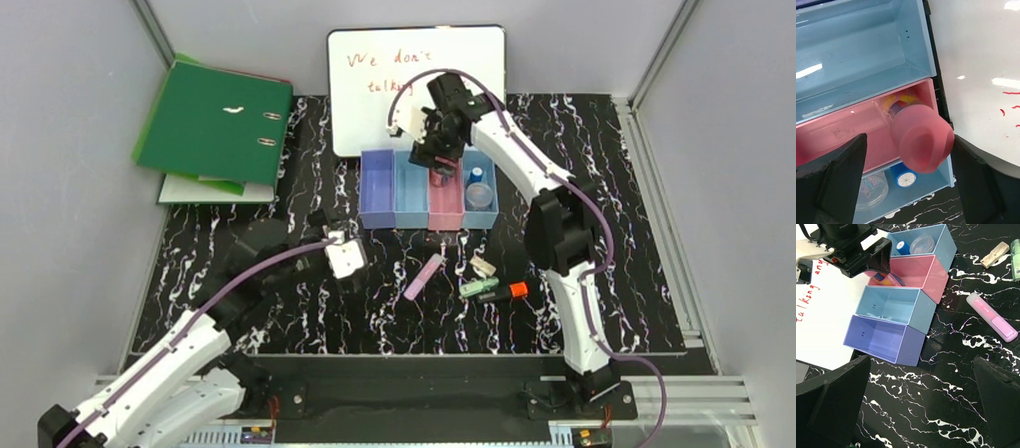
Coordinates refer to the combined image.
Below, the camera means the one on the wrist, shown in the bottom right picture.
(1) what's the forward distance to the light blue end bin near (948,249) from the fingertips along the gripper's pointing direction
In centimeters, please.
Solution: 31.6 cm
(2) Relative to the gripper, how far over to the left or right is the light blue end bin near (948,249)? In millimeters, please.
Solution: right 52 mm
